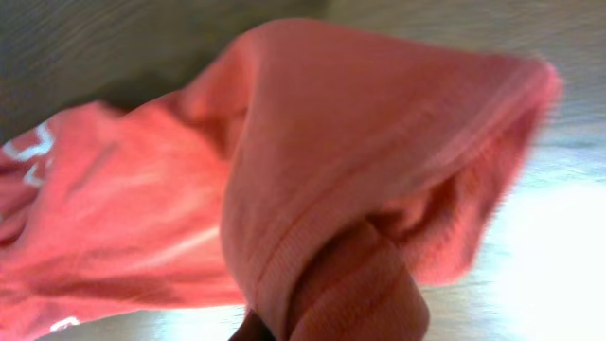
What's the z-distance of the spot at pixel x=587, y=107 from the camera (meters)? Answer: Around 0.159 m.
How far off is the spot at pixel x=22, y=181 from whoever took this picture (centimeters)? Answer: Estimated at 27.4 cm.
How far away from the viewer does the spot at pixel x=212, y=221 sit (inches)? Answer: It's roughly 9.3 in from the lens.
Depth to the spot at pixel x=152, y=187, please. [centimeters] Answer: Somewhere near 23.7 cm.
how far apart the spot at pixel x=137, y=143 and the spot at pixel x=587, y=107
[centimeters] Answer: I'd say 27.9 cm.
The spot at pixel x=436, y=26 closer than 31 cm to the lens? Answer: yes
